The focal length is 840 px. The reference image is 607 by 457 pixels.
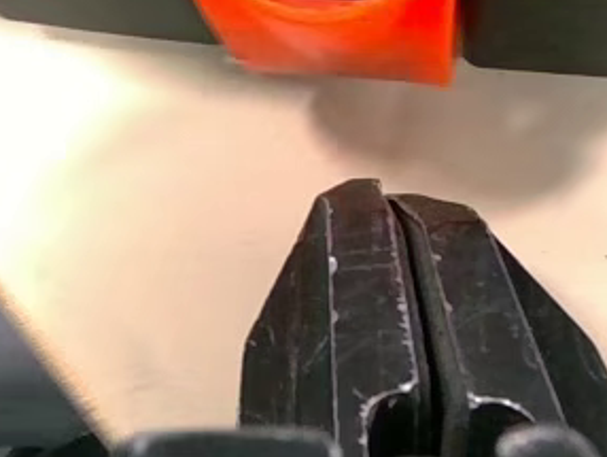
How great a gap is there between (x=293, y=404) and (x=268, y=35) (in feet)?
0.121

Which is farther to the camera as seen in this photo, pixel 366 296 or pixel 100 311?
pixel 100 311

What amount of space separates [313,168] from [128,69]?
0.034 meters

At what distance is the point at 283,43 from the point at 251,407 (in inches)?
1.42

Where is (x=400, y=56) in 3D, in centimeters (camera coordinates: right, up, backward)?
(1.0, 1.7, -8.4)

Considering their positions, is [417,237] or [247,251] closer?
[417,237]

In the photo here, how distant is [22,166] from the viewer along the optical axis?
0.128 metres

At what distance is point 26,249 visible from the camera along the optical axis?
125mm

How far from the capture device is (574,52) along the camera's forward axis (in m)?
0.102

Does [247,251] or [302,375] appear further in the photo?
[247,251]

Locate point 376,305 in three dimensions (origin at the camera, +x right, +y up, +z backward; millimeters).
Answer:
(6, -6, -68)

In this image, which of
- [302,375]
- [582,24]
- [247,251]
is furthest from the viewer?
[247,251]

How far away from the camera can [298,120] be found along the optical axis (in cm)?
12.0

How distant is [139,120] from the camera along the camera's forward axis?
0.413 feet

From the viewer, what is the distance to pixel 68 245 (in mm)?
124

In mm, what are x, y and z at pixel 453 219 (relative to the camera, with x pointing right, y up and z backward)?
(15, 1, -84)

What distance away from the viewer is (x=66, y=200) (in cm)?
12.5

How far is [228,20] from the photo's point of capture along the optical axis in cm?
8.1

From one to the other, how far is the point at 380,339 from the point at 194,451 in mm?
18

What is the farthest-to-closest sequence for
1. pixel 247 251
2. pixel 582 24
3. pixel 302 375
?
pixel 247 251
pixel 582 24
pixel 302 375

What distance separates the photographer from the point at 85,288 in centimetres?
12.1
